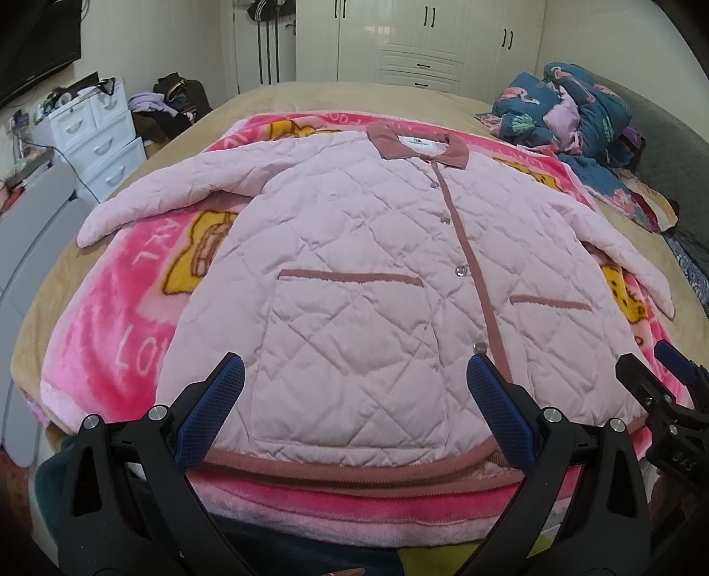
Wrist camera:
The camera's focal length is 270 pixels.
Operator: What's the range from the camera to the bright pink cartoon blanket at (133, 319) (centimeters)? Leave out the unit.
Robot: 24
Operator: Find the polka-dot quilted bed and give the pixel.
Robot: no polka-dot quilted bed visible
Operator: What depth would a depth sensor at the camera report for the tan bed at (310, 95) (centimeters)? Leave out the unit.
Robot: 102
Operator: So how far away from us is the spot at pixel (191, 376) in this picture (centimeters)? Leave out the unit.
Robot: 18
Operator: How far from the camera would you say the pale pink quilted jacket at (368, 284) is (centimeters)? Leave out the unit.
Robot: 26
